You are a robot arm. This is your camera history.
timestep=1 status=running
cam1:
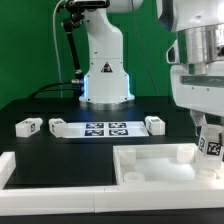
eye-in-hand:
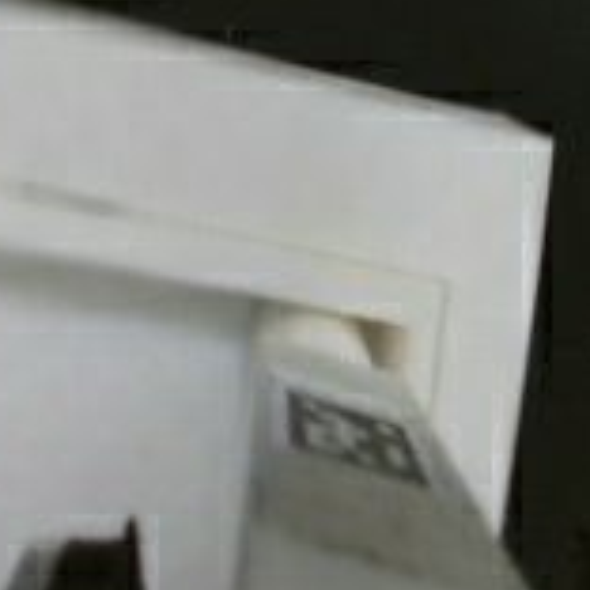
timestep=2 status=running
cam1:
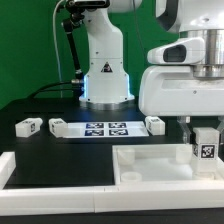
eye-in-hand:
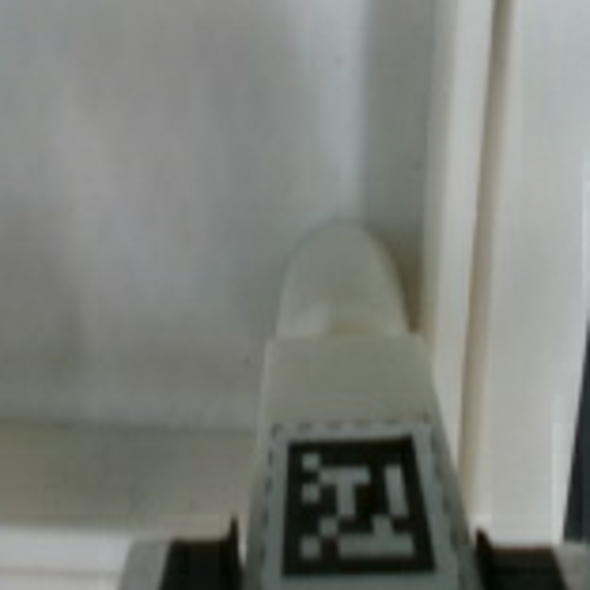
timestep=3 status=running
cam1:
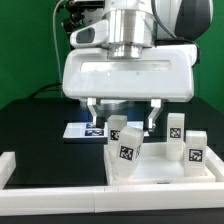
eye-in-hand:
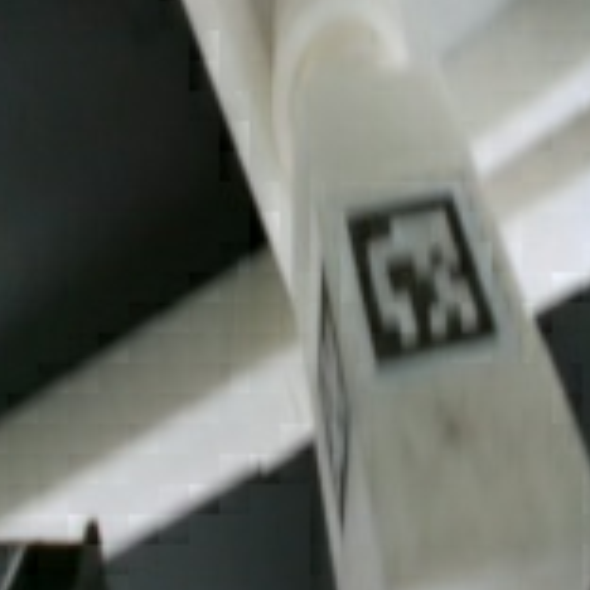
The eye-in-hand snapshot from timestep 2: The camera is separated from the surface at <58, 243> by 152 mm.
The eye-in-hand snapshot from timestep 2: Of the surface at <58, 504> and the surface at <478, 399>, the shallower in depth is the surface at <478, 399>.
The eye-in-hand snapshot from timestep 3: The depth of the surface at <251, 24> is 152 mm.
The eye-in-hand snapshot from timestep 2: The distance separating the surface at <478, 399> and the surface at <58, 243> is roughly 103 mm.
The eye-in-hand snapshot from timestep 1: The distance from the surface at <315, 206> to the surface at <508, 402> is 53 mm.
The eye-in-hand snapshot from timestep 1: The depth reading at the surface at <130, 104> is 120 mm.
